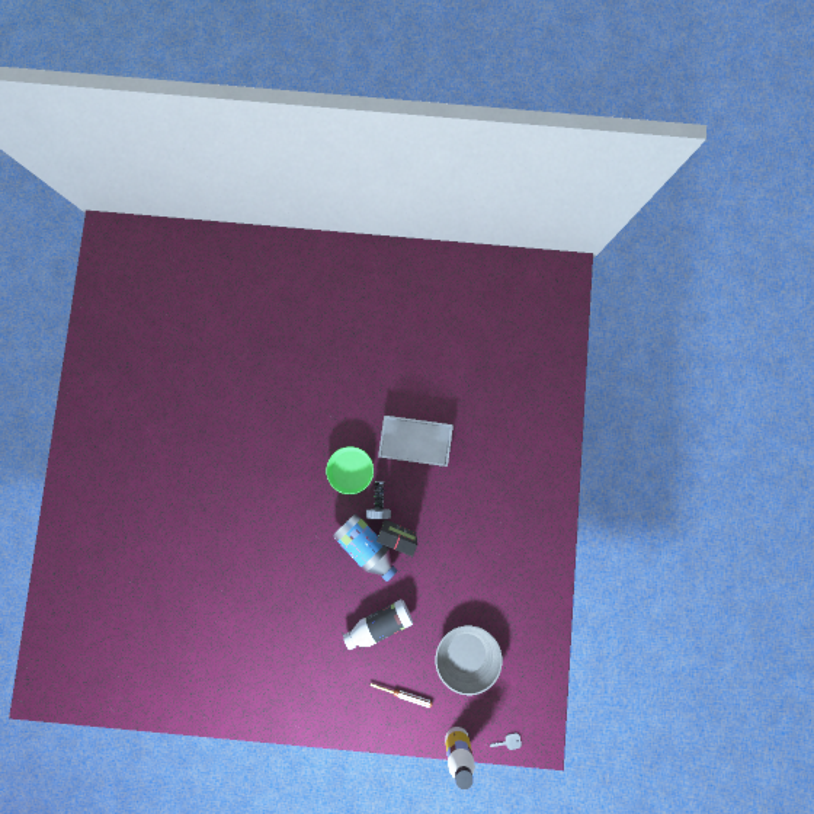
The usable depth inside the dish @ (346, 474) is 29 millimeters.
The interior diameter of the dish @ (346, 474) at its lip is 89 millimeters.
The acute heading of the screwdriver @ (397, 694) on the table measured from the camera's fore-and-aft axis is 72°.
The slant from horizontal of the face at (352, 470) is 0°.
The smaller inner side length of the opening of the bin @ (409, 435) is 74 millimeters.
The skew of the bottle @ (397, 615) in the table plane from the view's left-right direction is 26°.
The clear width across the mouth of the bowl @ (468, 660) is 119 millimeters.
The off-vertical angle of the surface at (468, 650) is 90°.
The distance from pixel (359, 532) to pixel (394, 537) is 117 millimeters.
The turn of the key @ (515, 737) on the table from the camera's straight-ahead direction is 81°.
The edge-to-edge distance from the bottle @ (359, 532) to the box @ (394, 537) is 9 millimeters.
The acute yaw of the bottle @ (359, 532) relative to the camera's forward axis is 43°.
